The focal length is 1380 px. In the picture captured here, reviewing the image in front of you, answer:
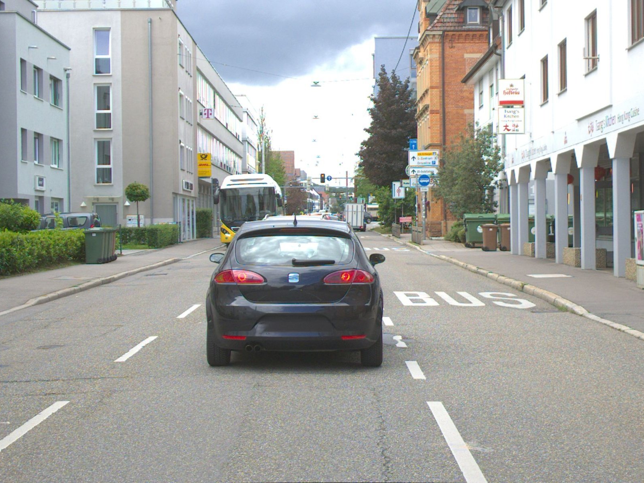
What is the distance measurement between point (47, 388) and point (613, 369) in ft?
17.9

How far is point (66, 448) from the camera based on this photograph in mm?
9071

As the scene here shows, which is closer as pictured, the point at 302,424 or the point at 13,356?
the point at 302,424

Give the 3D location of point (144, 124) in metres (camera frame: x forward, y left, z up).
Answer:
(69.78, 8.98, 5.87)

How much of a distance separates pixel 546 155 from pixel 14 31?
908 inches

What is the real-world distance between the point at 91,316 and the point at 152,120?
1945 inches

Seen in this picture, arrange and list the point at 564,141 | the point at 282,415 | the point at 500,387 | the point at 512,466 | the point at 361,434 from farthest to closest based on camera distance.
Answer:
the point at 564,141 → the point at 500,387 → the point at 282,415 → the point at 361,434 → the point at 512,466

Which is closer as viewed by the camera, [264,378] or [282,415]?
[282,415]

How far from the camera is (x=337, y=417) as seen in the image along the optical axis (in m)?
10.3

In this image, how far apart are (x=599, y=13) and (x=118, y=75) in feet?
137

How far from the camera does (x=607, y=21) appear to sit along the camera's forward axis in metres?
30.5

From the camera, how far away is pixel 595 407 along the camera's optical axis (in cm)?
1094

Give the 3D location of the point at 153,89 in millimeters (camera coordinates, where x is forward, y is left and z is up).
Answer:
(69738, 8529, 7613)

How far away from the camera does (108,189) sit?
6984 cm

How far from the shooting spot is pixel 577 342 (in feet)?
53.7

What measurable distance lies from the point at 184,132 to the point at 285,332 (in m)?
57.8

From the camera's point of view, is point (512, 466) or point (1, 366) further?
point (1, 366)

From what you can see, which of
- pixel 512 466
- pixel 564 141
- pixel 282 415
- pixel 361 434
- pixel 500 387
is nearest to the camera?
pixel 512 466

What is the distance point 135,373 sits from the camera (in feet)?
43.1

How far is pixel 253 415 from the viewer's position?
10.2 m

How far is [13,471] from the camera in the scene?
8.33 meters

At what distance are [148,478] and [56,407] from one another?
10.7 ft

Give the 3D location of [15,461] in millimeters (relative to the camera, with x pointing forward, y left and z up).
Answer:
(8616, 1909, -1362)
